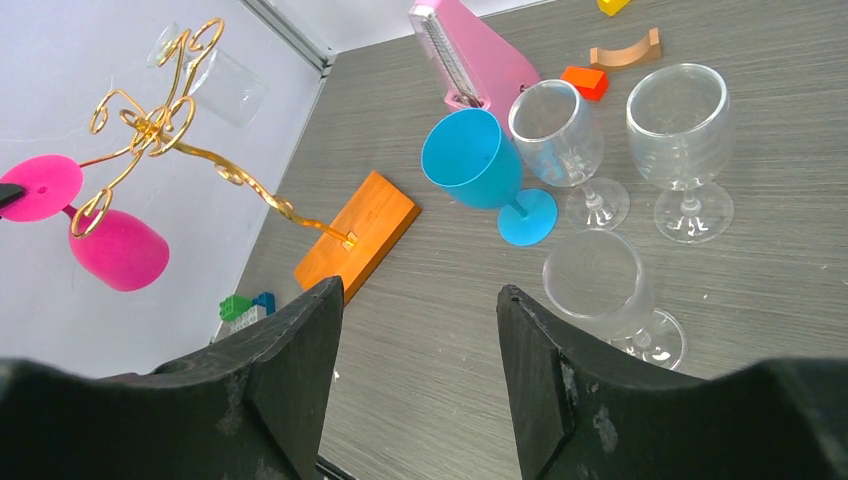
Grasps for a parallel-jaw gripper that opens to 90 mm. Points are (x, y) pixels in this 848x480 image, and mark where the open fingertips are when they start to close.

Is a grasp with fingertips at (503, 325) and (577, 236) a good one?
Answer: No

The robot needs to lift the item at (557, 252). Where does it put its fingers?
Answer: [[550, 321], [655, 250]]

